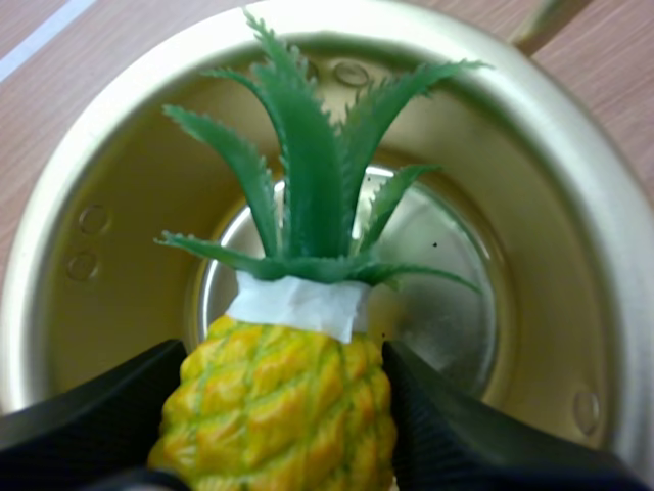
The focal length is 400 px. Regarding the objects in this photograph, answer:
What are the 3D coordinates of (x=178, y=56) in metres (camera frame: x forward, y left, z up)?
(0.110, 0.042, 0.054)

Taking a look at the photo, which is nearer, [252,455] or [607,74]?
[252,455]

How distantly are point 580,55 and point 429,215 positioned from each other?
8.0 cm

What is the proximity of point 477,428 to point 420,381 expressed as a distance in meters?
0.022

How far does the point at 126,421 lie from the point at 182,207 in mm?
87

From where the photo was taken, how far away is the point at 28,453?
0.204ft

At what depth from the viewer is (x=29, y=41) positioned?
0.227m

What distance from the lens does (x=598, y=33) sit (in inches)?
5.67

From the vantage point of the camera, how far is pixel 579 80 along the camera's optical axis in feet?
0.473

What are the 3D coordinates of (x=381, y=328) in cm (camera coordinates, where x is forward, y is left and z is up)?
(16.1, -2.1, -3.2)

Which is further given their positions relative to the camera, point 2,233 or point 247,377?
point 2,233

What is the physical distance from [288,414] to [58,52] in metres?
0.250

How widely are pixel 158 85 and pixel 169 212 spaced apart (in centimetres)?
5.1

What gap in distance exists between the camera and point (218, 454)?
0.074 m

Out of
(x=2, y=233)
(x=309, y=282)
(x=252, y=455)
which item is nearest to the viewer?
(x=252, y=455)

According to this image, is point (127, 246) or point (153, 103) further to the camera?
point (127, 246)

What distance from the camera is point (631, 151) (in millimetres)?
137

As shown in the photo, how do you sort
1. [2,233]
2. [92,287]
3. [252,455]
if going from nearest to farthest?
[252,455] → [92,287] → [2,233]

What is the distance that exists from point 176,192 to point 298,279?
77 mm

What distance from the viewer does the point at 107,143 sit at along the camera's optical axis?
0.117 m

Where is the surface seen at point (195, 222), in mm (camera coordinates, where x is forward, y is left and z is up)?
(164, 55, 11)

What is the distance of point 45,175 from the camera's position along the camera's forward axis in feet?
0.386

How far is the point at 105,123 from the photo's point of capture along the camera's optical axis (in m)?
0.115
